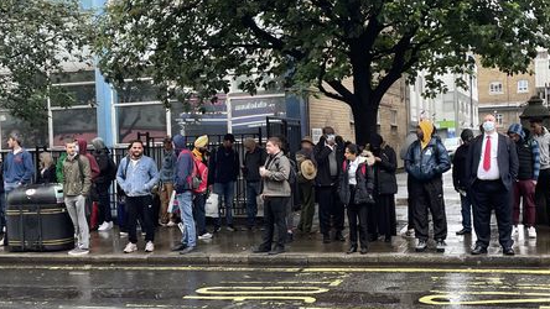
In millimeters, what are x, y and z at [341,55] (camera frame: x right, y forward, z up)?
(1172, 13356, 1769)

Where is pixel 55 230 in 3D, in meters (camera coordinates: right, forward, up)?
(-3.58, 12.20, -1.24)

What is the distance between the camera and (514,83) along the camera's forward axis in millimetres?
76034

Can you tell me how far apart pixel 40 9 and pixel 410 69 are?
7.63 m

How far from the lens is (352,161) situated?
10673 millimetres

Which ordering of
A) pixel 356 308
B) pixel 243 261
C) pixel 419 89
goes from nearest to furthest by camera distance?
pixel 356 308, pixel 243 261, pixel 419 89

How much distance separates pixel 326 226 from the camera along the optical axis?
12.0m

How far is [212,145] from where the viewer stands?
47.8 feet

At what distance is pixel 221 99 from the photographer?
20.0 metres

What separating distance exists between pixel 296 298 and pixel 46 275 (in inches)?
167

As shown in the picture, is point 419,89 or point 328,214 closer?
point 328,214

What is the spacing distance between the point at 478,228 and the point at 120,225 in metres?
6.91

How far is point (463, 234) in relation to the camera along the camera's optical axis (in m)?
11.9

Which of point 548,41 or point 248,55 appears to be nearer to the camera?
point 548,41

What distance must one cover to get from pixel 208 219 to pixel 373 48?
4.39m

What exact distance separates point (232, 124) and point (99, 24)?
18.8 feet

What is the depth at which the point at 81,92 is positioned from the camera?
20.5 metres

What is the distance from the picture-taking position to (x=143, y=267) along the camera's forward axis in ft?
35.9

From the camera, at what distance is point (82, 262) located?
11.5 metres

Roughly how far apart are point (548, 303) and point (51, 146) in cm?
1632

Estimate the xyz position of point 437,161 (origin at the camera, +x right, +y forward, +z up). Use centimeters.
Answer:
(223, 1047, -9)

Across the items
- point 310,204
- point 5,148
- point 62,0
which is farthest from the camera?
point 5,148
